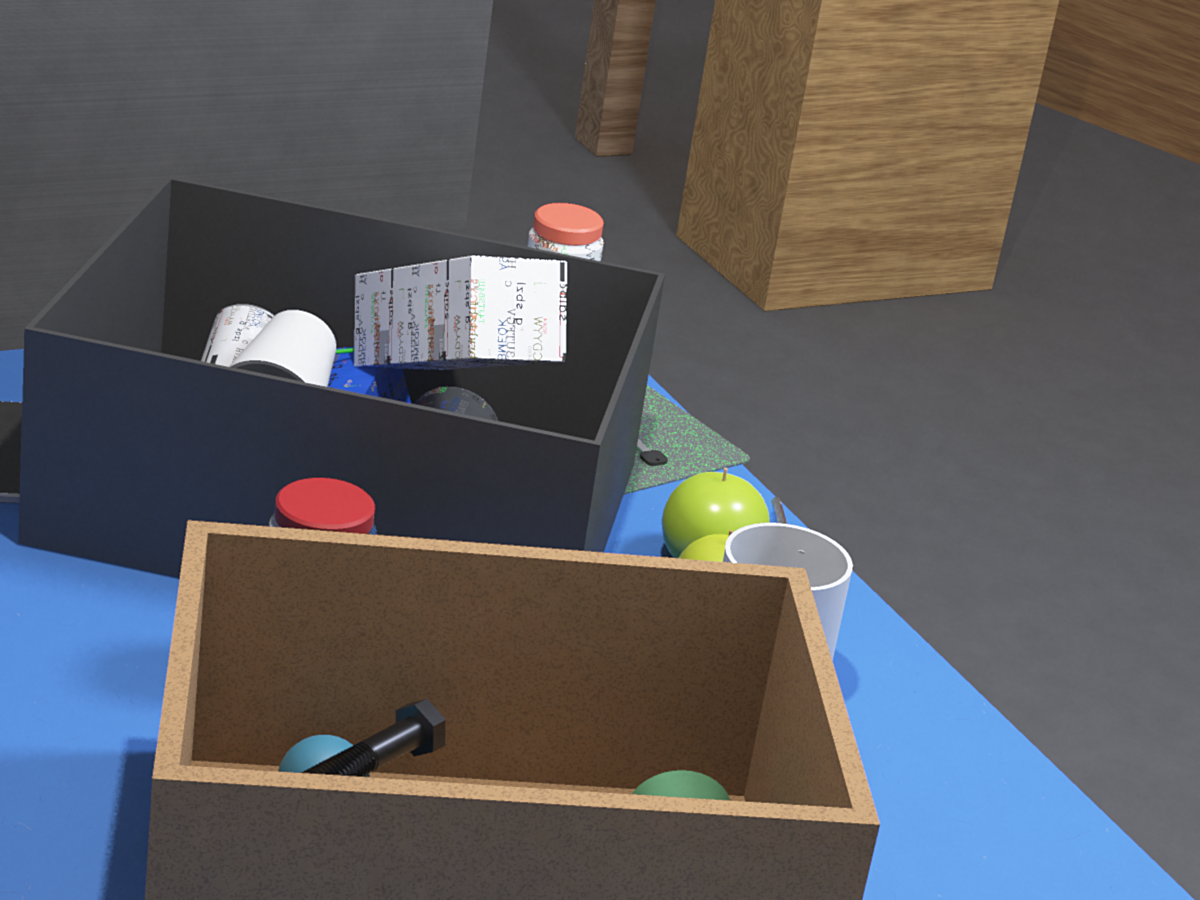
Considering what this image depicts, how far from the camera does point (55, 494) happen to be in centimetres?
170.5

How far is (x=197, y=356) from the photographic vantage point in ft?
6.485

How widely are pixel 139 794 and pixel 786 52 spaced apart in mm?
2518

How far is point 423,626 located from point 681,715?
17.7 cm

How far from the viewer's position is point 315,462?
5.440ft

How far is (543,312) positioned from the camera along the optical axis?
1.697m

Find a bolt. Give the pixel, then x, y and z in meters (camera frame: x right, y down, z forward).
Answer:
(390, 742), at (-0.126, 0.176, 1.467)

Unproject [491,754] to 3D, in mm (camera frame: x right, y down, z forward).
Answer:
(-69, 194, 1546)

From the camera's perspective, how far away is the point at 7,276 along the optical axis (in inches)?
88.09

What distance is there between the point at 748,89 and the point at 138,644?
96.23 inches

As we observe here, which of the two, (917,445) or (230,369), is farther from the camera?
(917,445)

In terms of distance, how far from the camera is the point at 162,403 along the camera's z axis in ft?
5.439

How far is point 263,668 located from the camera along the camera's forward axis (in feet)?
4.927

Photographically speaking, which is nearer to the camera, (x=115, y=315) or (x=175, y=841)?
(x=175, y=841)

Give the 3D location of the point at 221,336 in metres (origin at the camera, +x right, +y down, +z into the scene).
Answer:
(-0.272, -0.082, 1.747)

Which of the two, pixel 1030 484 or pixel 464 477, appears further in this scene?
pixel 1030 484

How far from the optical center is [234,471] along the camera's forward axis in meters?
1.672

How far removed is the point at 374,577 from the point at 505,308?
11.02 inches
